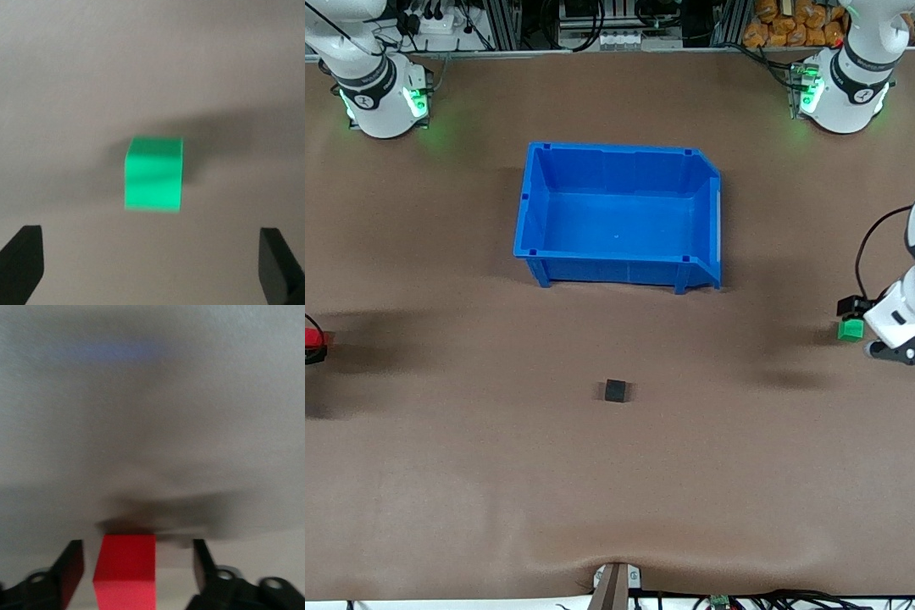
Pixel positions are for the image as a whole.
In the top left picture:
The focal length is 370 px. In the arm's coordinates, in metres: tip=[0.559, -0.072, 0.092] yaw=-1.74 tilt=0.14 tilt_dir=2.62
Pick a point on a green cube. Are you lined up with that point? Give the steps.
Green cube: at (154, 174)
Where the gripper would land: (161, 197)
Offset right in the picture ≈ -0.004 m
Offset up in the picture ≈ 0.015 m
Picture right, in the arm's axes = (cos(yaw), sin(yaw)) = (cos(-1.74), sin(-1.74)) = (-0.168, -0.986)
Picture up, in the arm's axes = (-sin(yaw), cos(yaw)) = (0.986, -0.168)
Move = offset right × picture right + offset up × picture up = -0.004 × (-0.168, -0.986) + 0.015 × (0.986, -0.168) = (0.015, 0.001) m
Goal = tip + move = (0.559, -0.072) + (0.015, 0.001) = (0.574, -0.071) m
Length of the move = √(0.015² + 0.001²) = 0.015 m
Lined up (within 0.02 m)? 0.015 < 0.02, so yes
